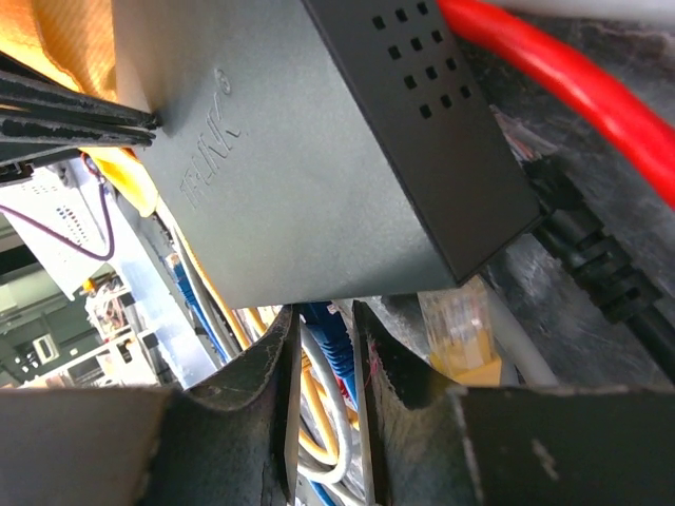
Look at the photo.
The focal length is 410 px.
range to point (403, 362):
3.5 in
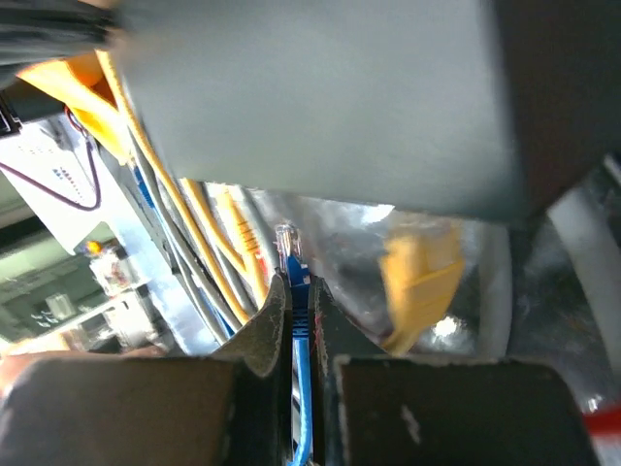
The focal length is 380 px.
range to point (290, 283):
5.3 in
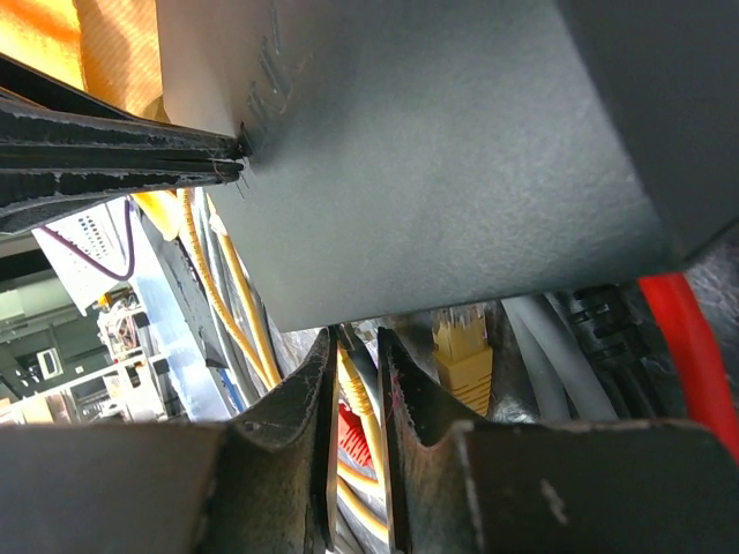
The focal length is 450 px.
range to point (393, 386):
3.8 in
